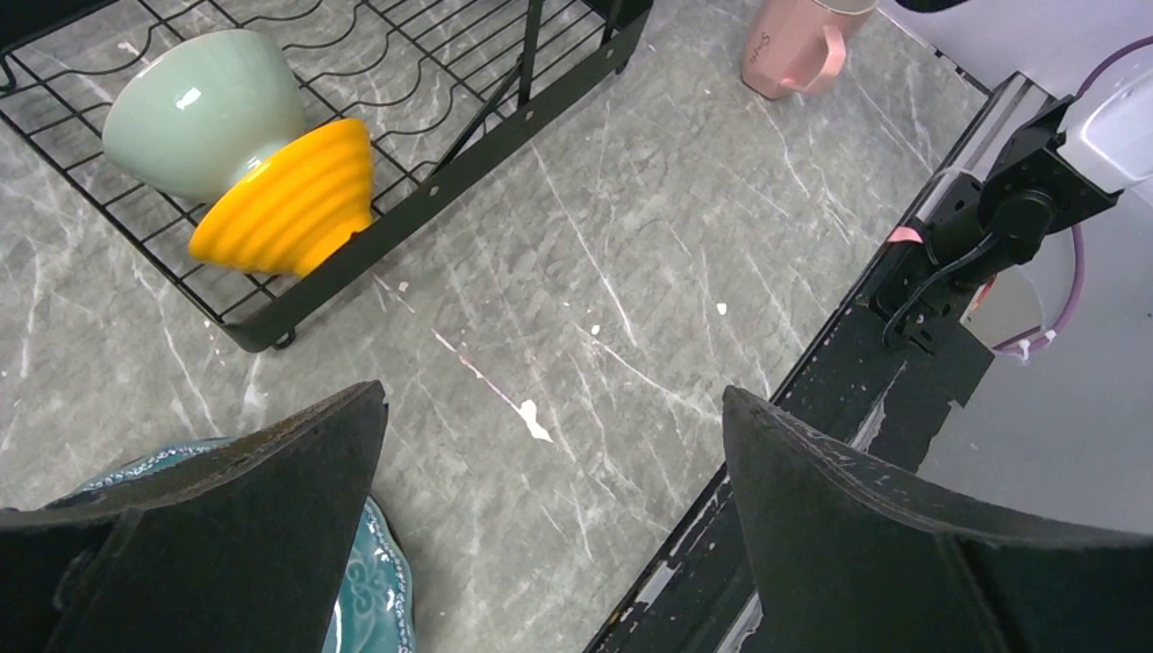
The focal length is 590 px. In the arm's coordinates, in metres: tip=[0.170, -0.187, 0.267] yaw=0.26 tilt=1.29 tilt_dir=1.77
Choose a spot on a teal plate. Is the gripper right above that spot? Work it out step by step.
Teal plate: pixel (370, 626)
Going straight down, the gripper lands at: (484, 505)
Offset right in the picture: about -0.058 m
Offset up in the picture: about -0.069 m
Picture right, in the arm's axes = (cos(yaw), sin(yaw)) = (cos(0.26), sin(0.26)) = (0.966, 0.257)
Picture up, in the arm's axes = (-sin(yaw), cos(yaw)) = (-0.257, 0.966)
Move = offset right * picture right + offset up * picture up = -0.058 * (0.966, 0.257) + (-0.069) * (-0.257, 0.966) = (-0.038, -0.082) m
Target = tip + move = (0.170, -0.187) + (-0.038, -0.082) = (0.132, -0.269) m
Distance to move = sqrt((-0.038)^2 + (-0.082)^2) = 0.090 m
Lined up (within 0.02 m)? 0.090 >= 0.02, so no
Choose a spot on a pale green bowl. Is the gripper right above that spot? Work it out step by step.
Pale green bowl: pixel (205, 112)
Going straight down, the gripper lands at: (484, 505)
Offset right in the picture: about -0.175 m
Offset up in the picture: about 0.190 m
Picture right, in the arm's axes = (cos(yaw), sin(yaw)) = (cos(0.26), sin(0.26)) = (0.966, 0.257)
Picture up, in the arm's axes = (-sin(yaw), cos(yaw)) = (-0.257, 0.966)
Move = offset right * picture right + offset up * picture up = -0.175 * (0.966, 0.257) + 0.190 * (-0.257, 0.966) = (-0.218, 0.139) m
Target = tip + move = (0.170, -0.187) + (-0.218, 0.139) = (-0.048, -0.048) m
Distance to move = sqrt((-0.218)^2 + 0.139^2) = 0.259 m
Lined up (within 0.02 m)? 0.259 >= 0.02, so no
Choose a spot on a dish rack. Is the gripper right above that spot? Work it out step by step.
Dish rack: pixel (458, 74)
Going straight down, the gripper lands at: (484, 505)
Offset right in the picture: about -0.048 m
Offset up in the picture: about 0.344 m
Picture right, in the arm's axes = (cos(yaw), sin(yaw)) = (cos(0.26), sin(0.26)) = (0.966, 0.257)
Picture up, in the arm's axes = (-sin(yaw), cos(yaw)) = (-0.257, 0.966)
Move = offset right * picture right + offset up * picture up = -0.048 * (0.966, 0.257) + 0.344 * (-0.257, 0.966) = (-0.135, 0.320) m
Target = tip + move = (0.170, -0.187) + (-0.135, 0.320) = (0.035, 0.133) m
Distance to move = sqrt((-0.135)^2 + 0.320^2) = 0.347 m
Lined up (within 0.02 m)? 0.347 >= 0.02, so no
